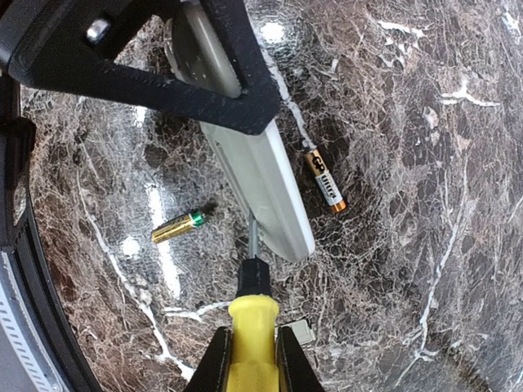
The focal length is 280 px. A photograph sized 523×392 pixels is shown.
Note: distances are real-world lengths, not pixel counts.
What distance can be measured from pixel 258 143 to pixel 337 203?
94 mm

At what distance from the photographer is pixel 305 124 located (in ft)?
0.580

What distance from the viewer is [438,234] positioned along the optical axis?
187 mm

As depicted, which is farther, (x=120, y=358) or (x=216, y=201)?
(x=120, y=358)

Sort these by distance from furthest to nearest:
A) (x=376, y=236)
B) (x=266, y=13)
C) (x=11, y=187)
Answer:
(x=376, y=236) → (x=266, y=13) → (x=11, y=187)

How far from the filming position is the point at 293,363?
2.65 inches

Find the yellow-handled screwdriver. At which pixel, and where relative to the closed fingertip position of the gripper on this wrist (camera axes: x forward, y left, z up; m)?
(253, 326), offset (-0.005, 0.000, 0.008)

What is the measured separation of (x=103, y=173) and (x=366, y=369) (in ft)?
0.915

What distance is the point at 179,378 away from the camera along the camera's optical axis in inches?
8.51

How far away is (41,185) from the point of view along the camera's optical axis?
18.8 centimetres

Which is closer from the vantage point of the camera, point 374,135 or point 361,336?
point 374,135

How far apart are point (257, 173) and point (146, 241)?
123 mm

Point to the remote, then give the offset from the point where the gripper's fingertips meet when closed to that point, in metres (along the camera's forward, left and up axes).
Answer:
[261, 184], offset (0.020, -0.003, 0.057)

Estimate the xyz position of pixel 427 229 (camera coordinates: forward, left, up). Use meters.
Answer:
(0.187, -0.134, -0.025)

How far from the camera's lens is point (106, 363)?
217 millimetres

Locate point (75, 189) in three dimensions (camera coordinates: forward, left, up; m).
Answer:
(0.188, 0.139, 0.005)

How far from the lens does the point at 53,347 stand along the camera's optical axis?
0.217m

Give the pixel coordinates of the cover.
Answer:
[302,331]

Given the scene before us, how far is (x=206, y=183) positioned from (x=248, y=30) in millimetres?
122

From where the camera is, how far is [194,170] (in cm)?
18.4
